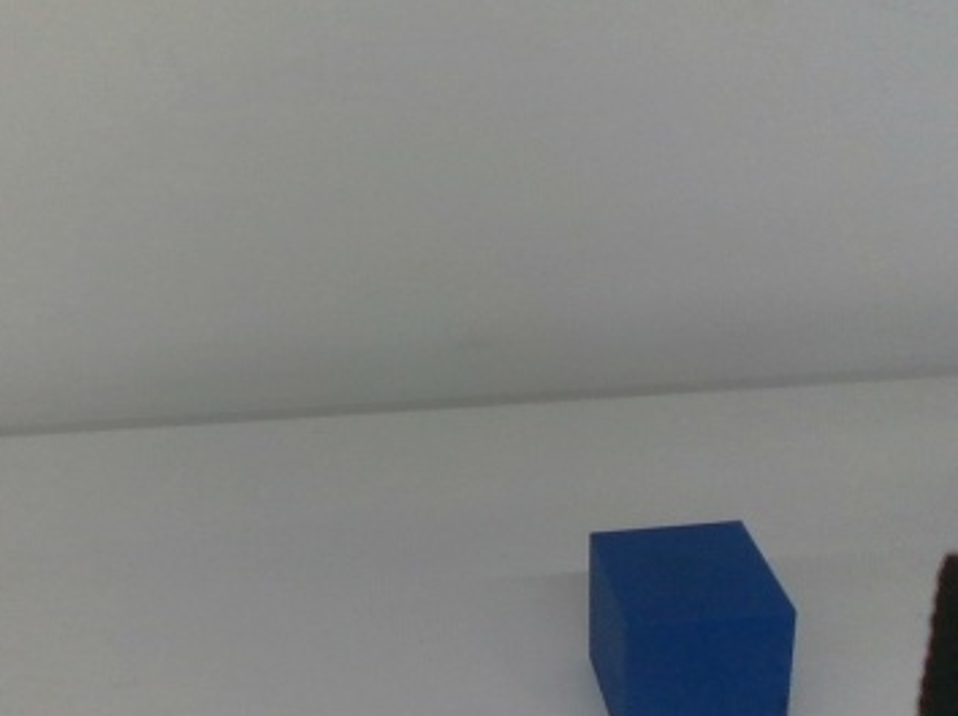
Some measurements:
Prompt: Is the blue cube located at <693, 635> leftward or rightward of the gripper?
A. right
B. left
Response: A. right

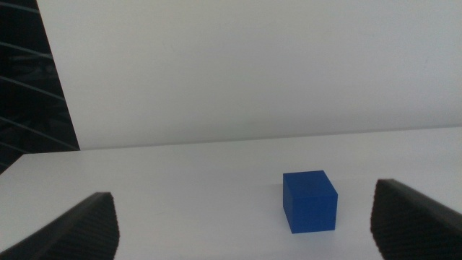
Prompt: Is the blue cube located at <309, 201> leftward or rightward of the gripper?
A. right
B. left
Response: A. right

